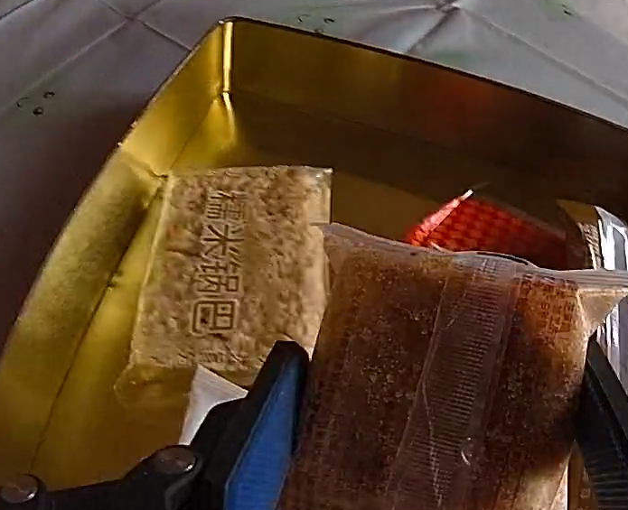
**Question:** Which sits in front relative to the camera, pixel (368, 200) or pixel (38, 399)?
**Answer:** Pixel (38, 399)

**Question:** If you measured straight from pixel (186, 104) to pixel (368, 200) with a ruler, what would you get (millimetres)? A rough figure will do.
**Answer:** Approx. 104 mm

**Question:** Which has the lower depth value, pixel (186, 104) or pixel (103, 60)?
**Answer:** Pixel (186, 104)

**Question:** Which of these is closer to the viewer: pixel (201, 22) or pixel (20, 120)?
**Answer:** Pixel (20, 120)

